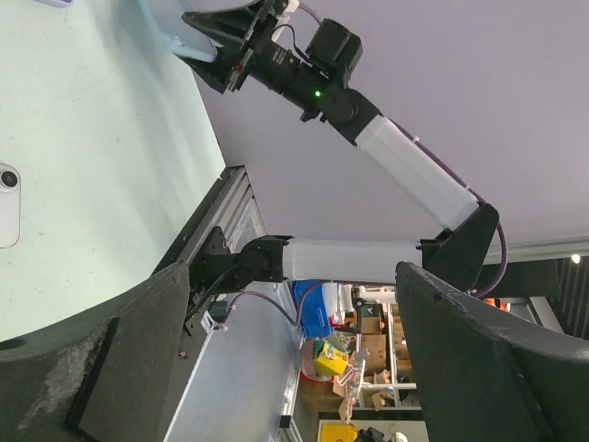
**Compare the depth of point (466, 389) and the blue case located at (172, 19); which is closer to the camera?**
Point (466, 389) sits closer.

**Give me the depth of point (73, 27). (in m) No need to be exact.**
Close to 0.43 m.

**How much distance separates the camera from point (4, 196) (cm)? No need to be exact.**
Its depth is about 32 cm.

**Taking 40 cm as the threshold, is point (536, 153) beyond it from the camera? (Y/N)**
Y

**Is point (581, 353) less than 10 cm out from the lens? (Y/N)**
Y

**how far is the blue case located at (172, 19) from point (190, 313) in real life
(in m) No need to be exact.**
roughly 0.41 m

